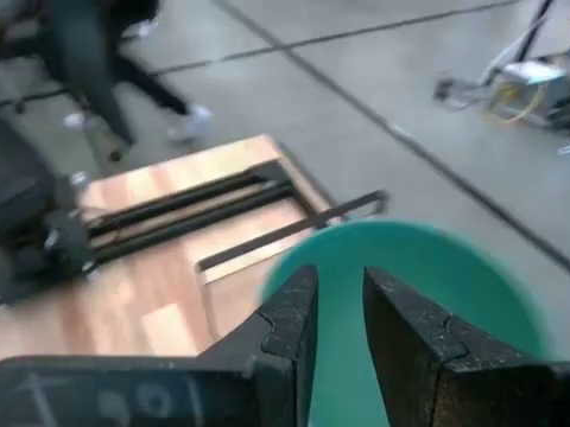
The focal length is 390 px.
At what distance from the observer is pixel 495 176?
200.4 cm

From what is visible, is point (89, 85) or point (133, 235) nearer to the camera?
point (89, 85)

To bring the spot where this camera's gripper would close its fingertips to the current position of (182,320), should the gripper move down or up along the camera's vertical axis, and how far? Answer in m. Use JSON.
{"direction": "down", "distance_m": 0.117}

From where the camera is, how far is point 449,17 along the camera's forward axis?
3.76 m

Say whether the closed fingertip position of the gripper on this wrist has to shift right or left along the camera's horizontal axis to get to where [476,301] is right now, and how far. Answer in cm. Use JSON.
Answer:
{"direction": "right", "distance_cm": 11.2}

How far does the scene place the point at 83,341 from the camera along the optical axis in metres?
0.47

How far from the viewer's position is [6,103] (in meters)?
2.40

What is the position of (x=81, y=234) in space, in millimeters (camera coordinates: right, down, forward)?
(-281, 29, 544)

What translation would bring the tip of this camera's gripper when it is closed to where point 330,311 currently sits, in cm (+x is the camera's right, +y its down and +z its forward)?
(1.5, 4.8, 15.4)

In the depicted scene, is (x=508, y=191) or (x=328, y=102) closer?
(x=508, y=191)

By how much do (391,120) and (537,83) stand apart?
125.6 cm

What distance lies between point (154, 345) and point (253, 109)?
211.8 cm

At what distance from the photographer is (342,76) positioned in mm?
2798

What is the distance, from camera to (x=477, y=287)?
0.814ft

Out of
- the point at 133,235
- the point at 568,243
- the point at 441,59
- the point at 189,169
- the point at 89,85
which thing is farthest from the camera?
the point at 441,59

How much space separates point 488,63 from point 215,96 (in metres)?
2.21

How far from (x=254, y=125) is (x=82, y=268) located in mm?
1887

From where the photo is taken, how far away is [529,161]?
2.10 m

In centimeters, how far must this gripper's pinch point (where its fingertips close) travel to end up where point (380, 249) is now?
17.0

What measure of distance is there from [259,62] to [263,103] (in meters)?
0.60

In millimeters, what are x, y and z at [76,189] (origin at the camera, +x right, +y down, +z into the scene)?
(-336, -39, 637)

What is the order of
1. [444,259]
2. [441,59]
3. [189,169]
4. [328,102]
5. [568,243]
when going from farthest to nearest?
[441,59] → [328,102] → [568,243] → [189,169] → [444,259]

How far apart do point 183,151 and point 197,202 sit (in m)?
1.54

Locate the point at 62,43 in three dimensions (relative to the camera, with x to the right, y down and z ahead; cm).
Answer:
(-10.4, -8.0, 18.5)

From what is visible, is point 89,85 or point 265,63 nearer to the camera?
point 89,85

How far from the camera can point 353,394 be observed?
247mm

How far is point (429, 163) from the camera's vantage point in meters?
2.07
